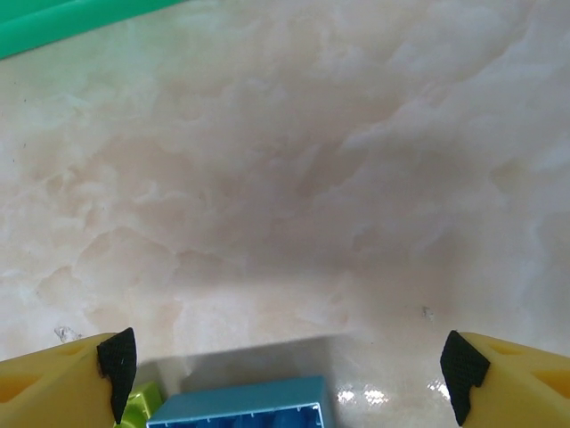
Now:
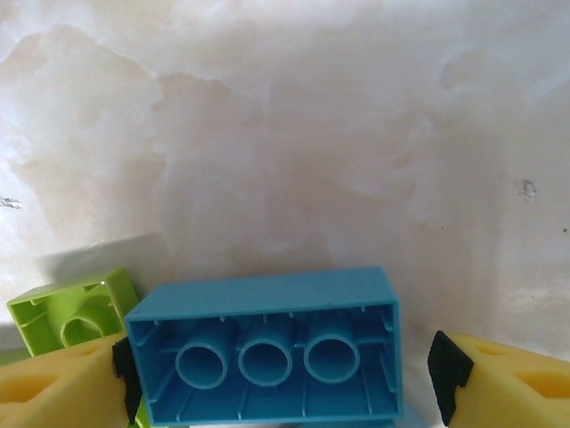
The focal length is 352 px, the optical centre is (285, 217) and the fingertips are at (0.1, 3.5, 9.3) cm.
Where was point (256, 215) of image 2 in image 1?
[243, 340]
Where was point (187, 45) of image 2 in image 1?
[194, 234]
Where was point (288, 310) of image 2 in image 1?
[250, 412]
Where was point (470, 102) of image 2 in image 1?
[375, 258]
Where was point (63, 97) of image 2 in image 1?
[119, 268]
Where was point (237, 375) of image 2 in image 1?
out of view
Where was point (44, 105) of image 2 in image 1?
[108, 274]
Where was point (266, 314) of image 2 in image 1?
[236, 415]
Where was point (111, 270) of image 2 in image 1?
[146, 384]
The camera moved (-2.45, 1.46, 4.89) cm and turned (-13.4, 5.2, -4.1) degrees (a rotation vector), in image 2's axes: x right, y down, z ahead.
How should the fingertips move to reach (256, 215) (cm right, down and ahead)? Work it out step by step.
Same point in image 1: (243, 340)
Lens distortion: small
Without the rotation = (243, 340) rotated by (13.4, -5.2, 4.1) degrees = (207, 250)
Disparity in x = 207 - 256 = -49 px
Pixels from centre = 207 - 285 = -78 px
Depth = (focal length × move right - pixels from centre × move ahead) / disparity = (352 × (-2.45) - (-78) × 4.89) / (-49) = (-862.4 - (-381.42)) / (-49) = -480.98 / (-49) = 9.8 cm
Right of the camera = (x - centre x) × depth / focal length = (256 - 285) × 9.8 / 352 = -0.8 cm
Down from the camera = (y - centre y) × depth / focal length = (215 - 217) × 9.8 / 352 = -0.1 cm
From the fingertips = (right, down, depth) - fingertips = (-0.8, -0.1, 9.8) - (0.1, 3.5, 9.3) = (-0.9, -3.6, 0.5) cm
Between the fingers? no
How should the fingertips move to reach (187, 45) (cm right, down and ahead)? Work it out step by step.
Same point in image 1: (194, 234)
Lens distortion: small
Without the rotation = (194, 234) rotated by (13.4, -5.2, 4.1) degrees = (159, 142)
Disparity in y = 142 - 45 = 97 px
Pixels from centre = 142 - 217 = -75 px
Depth = (focal length × move down - pixels from centre × move ahead) / disparity = (352 × 1.46 - (-75) × 4.89) / 97 = (513.92 - (-366.75)) / 97 = 880.67 / 97 = 9.1 cm
Right of the camera = (x - centre x) × depth / focal length = (187 - 285) × 9.1 / 352 = -2.5 cm
Down from the camera = (y - centre y) × depth / focal length = (45 - 217) × 9.1 / 352 = -4.4 cm
From the fingertips = (right, down, depth) - fingertips = (-2.5, -4.4, 9.1) - (0.1, 3.5, 9.3) = (-2.6, -7.9, -0.2) cm
Between the fingers? no
